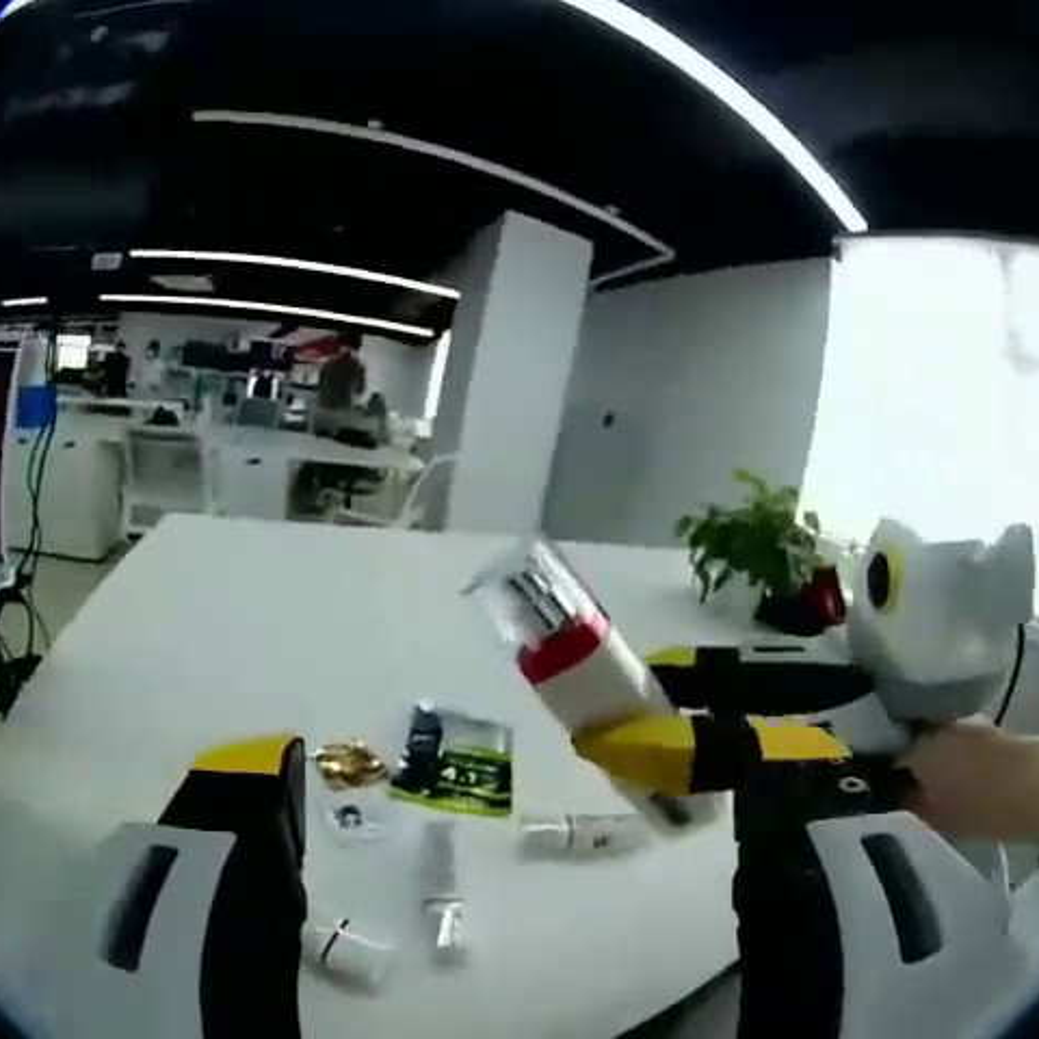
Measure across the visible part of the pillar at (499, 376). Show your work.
True size ≈ 88.2 cm
Endpoints: (445, 365), (566, 390)
Size in the image = sqrt((566 - 445)^2 + (390 - 365)^2) = 124 px
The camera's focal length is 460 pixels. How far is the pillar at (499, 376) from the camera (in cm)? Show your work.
Depth = focal length * true size / size in the image = 460 * 88.2 / 124 = 327.2 cm
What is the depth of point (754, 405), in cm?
253.5
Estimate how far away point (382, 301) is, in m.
4.896
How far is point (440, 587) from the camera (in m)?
0.903
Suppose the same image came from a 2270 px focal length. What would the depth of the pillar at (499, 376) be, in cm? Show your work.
Depth = focal length * true size / size in the image = 2270 * 88.2 / 124 = 1614.6 cm
